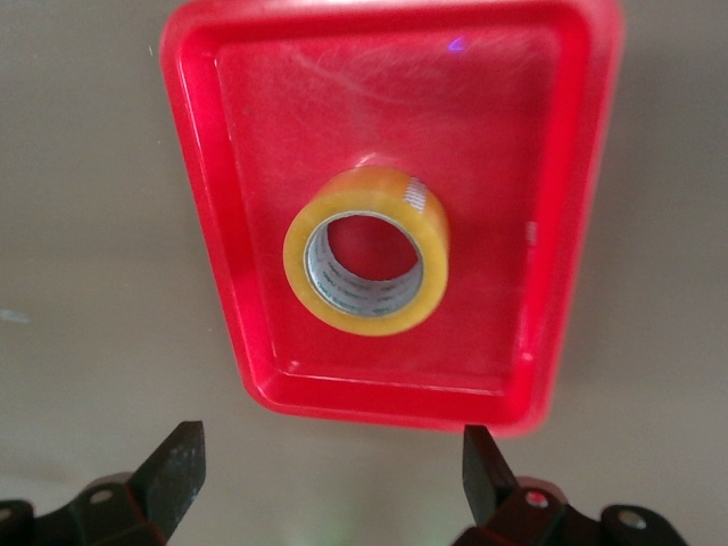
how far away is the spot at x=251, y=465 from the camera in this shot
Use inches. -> About 20 in from the camera.
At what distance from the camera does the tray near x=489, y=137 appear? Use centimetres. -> 29 cm or so.
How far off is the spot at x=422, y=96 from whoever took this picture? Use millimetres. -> 281 mm from the camera.
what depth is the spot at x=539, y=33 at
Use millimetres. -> Depth: 251 mm.
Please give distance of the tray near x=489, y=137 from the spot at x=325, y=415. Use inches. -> The distance is about 11 in.
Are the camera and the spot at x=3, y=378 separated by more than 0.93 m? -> no
